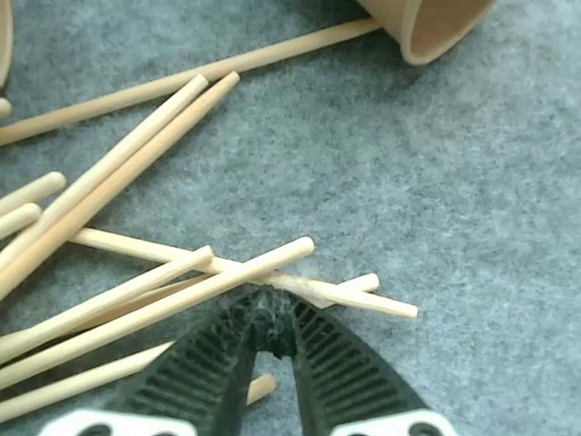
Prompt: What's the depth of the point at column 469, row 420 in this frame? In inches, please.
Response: about 5.2 inches

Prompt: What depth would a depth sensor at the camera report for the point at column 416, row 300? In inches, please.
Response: about 5.5 inches

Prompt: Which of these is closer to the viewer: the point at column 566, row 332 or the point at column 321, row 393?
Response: the point at column 321, row 393

